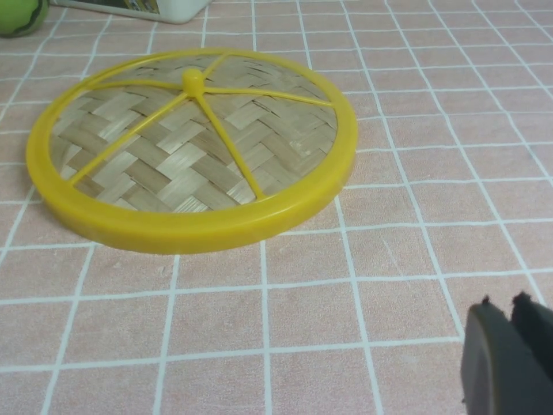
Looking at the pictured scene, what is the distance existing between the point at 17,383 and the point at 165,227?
0.336ft

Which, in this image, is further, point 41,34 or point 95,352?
point 41,34

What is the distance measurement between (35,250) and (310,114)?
194 mm

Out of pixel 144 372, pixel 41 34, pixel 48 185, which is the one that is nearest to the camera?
pixel 144 372

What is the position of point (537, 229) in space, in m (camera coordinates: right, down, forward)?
(0.155, 0.013, 0.307)

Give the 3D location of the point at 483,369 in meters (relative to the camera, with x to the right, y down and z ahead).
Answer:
(0.040, 0.032, 0.101)

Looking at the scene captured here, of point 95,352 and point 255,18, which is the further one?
point 255,18

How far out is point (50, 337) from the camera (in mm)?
267

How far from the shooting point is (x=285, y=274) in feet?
0.953

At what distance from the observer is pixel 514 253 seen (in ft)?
0.962

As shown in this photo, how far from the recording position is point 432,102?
414 millimetres

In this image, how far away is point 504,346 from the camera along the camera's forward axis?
9.7cm

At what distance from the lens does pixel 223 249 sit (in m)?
0.304

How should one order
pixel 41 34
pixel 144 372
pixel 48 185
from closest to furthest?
pixel 144 372 → pixel 48 185 → pixel 41 34

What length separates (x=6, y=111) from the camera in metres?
0.422

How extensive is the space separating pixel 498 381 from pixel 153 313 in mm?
215

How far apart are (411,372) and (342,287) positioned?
5.8 cm

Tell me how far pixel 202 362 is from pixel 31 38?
0.411 m

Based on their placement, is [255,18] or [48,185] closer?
[48,185]

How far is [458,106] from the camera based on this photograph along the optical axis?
1.335 feet

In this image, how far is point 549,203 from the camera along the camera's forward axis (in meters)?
0.323

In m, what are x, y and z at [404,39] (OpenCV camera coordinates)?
(0.121, -0.159, 0.494)

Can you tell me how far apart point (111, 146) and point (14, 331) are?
4.92 inches
